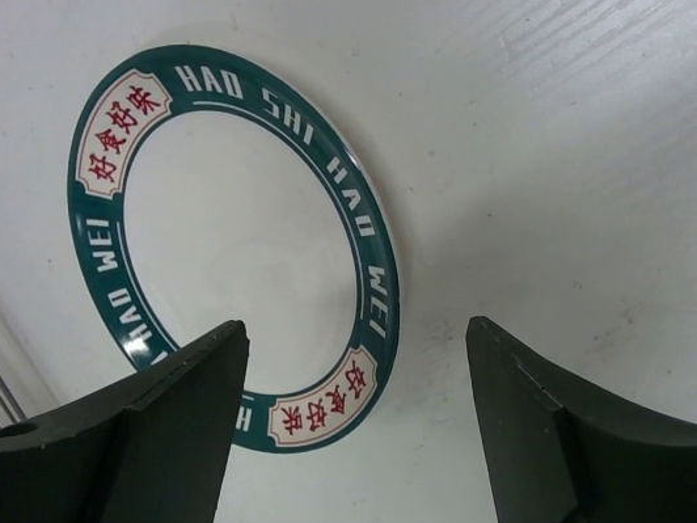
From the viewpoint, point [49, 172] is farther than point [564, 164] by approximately 0.131 m.
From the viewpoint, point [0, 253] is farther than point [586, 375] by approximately 0.167 m.
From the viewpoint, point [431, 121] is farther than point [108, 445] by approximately 0.096 m.
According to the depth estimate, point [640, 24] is 0.133 m from the camera.
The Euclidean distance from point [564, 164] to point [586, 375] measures 0.072 m.
